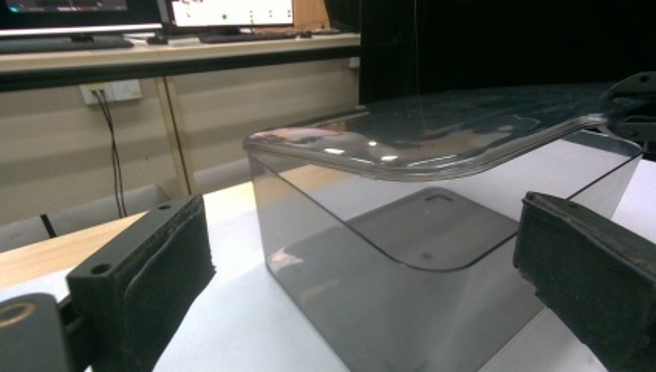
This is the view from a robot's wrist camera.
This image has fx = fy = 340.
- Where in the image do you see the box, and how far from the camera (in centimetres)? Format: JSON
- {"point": [372, 303], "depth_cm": 15.0}
